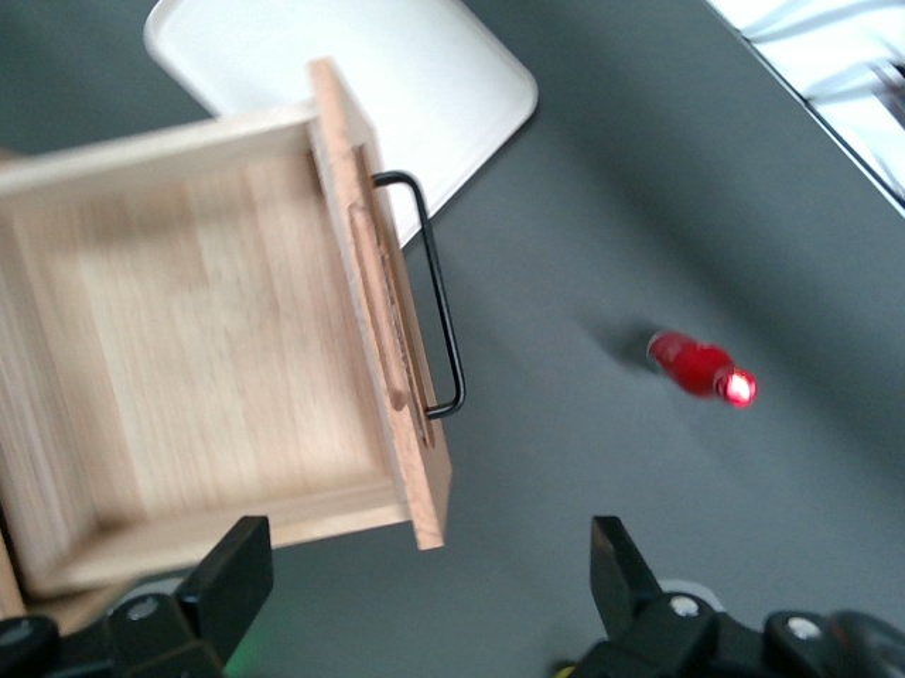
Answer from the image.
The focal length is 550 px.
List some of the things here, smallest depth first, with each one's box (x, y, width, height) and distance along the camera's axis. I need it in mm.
wooden drawer: [0, 61, 451, 535]; 432 mm
red bottle: [648, 332, 109, 76]; 495 mm
white tray: [144, 0, 393, 213]; 595 mm

